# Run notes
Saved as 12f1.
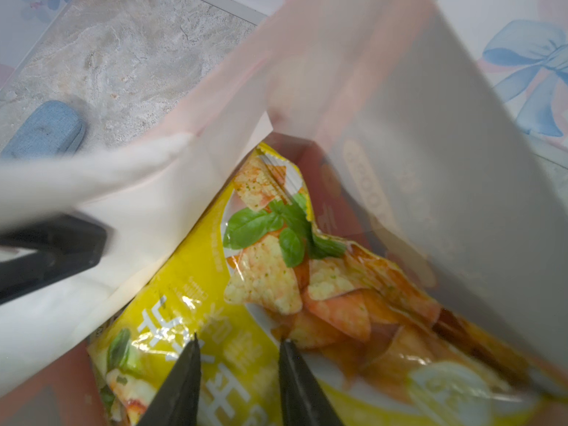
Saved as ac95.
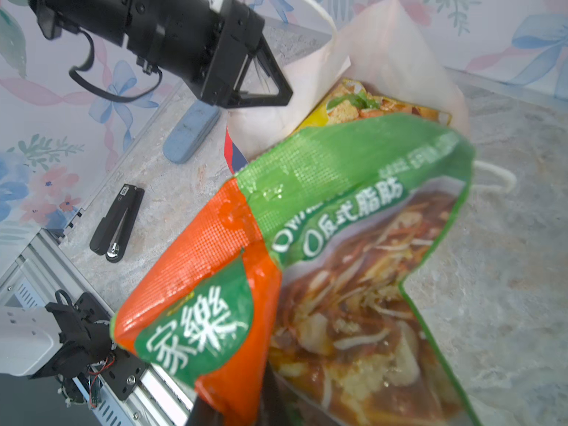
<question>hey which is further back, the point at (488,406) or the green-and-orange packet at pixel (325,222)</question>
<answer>That would be the point at (488,406).</answer>
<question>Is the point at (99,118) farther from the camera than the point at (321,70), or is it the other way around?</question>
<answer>I'd go with the point at (99,118).</answer>
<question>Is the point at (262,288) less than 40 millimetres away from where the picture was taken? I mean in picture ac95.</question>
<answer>No.</answer>
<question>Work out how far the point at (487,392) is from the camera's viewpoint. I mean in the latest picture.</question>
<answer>The camera is 372 millimetres from the point at (487,392).</answer>
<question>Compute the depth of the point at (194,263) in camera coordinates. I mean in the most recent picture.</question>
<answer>Its depth is about 65 millimetres.</answer>
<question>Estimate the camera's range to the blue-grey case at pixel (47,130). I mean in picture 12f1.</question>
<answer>I'd estimate 270 millimetres.</answer>
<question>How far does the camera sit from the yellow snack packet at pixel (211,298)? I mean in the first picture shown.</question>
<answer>103 millimetres or so.</answer>
